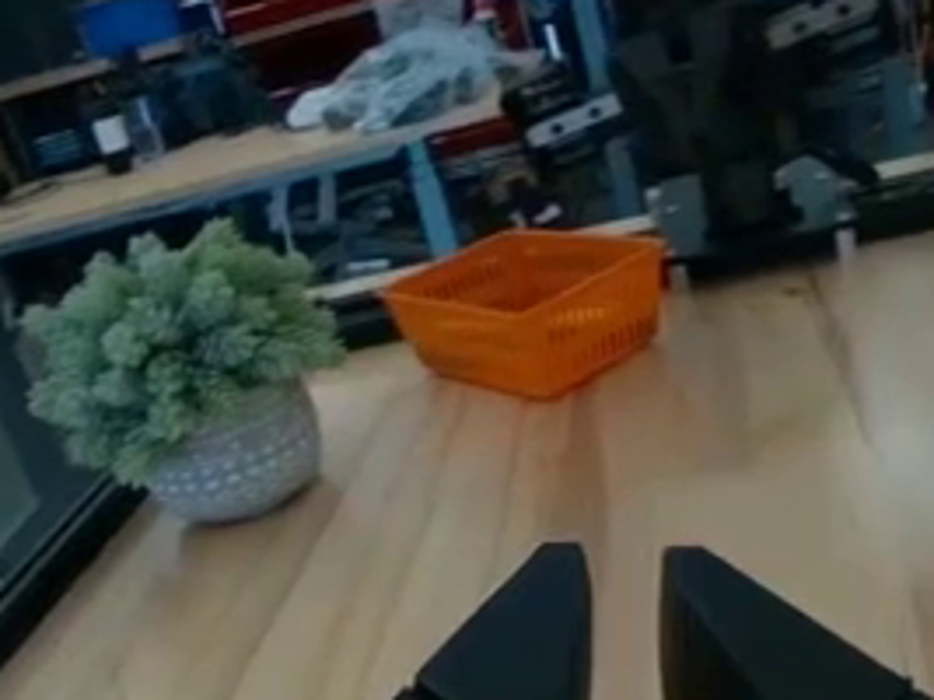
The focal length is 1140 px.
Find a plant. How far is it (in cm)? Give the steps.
Pixel: (187, 327)
Opposite edges: (44, 416), (300, 258)
Apparent size = sqrt((300 - 44)^2 + (416 - 258)^2) = 301 px
Real size: about 14.4 cm
Depth = focal length * real size / apparent size = 1140 * 14.4 / 301 = 54.5 cm
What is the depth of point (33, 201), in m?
2.781
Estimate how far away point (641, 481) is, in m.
0.512
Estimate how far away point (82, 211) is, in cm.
245.9
